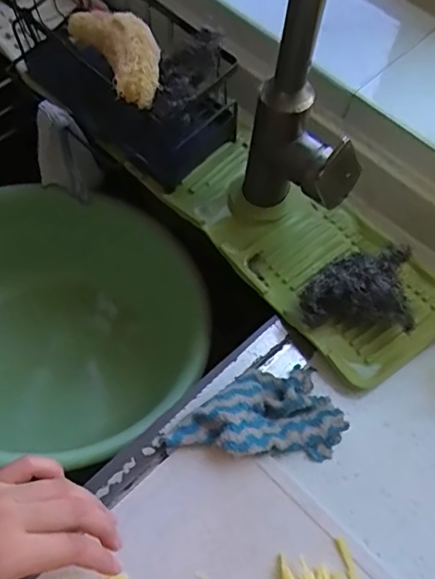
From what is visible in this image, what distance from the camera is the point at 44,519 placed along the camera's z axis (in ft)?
1.03

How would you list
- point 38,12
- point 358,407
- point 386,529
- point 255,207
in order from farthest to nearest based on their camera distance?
point 38,12 → point 255,207 → point 358,407 → point 386,529

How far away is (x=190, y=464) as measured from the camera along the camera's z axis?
16.52 inches

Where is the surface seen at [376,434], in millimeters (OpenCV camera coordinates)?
(130, 119, 451)

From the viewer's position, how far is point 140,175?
56.5cm

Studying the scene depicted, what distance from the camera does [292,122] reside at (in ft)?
1.46

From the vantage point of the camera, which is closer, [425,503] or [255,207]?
[425,503]

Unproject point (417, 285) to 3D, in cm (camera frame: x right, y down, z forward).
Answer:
(17.0, -0.2, 48.7)

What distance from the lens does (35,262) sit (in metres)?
0.67

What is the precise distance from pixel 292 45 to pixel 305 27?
0.049ft

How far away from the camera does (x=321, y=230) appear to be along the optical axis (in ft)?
1.71

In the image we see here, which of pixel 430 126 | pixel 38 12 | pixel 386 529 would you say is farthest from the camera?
pixel 430 126

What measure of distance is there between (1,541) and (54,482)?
0.05 m

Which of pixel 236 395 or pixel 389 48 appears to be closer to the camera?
pixel 236 395

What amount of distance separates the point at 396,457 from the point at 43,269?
1.500ft

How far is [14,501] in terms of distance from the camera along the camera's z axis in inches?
12.47

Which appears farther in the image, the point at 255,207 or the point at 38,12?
the point at 38,12

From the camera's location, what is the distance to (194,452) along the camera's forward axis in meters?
0.42

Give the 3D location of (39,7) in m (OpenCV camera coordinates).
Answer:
(-0.183, -0.286, 0.588)

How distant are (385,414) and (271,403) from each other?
0.323 feet

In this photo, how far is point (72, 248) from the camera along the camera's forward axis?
0.68 metres

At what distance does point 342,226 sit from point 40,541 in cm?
36.8

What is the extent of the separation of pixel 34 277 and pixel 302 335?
36.2 centimetres
